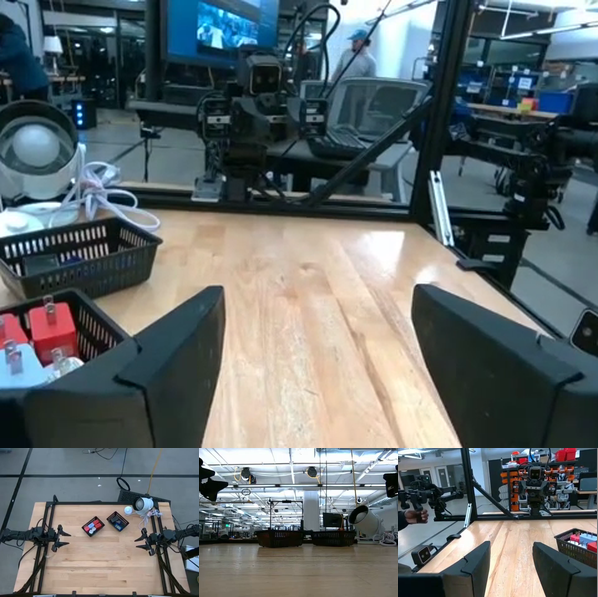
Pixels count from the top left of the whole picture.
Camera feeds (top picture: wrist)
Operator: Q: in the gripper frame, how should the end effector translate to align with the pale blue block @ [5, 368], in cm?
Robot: left by 18.2, down by 11.3
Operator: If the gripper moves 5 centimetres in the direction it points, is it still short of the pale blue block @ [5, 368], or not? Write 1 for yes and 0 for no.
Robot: 1
